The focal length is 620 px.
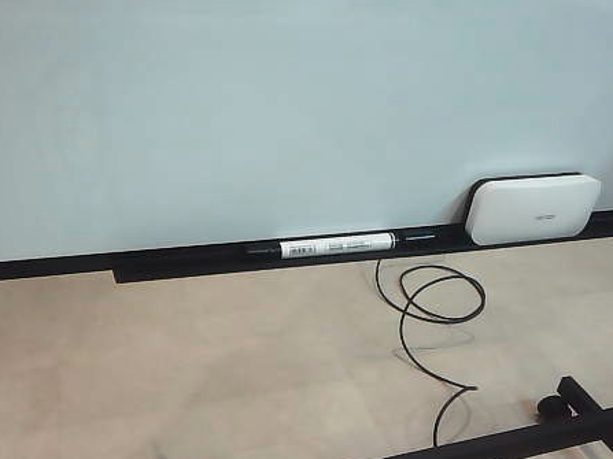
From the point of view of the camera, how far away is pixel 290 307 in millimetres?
1560

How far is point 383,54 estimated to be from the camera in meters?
0.480

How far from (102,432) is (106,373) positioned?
15.7 cm

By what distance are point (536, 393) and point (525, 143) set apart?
0.985 m

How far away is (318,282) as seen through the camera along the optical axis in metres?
1.669

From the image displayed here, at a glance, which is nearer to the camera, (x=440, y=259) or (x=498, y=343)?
(x=498, y=343)

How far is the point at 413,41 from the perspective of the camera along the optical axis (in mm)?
483

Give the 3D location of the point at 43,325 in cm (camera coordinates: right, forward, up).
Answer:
(-60.7, 139.9, -22.1)

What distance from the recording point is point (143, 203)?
475 mm

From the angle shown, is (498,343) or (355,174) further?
(498,343)

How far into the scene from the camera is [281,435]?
3.985 feet

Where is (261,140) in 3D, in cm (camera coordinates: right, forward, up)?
(-3.5, 48.2, 6.9)

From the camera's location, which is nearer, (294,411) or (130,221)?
(130,221)

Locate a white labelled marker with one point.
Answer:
(335, 245)

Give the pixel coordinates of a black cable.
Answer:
(442,321)

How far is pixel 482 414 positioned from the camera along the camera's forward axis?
132.7 cm

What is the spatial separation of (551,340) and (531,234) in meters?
1.088

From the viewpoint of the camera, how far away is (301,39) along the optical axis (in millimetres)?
451

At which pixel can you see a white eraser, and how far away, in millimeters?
(532, 207), 578 millimeters

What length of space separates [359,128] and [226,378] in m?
0.934
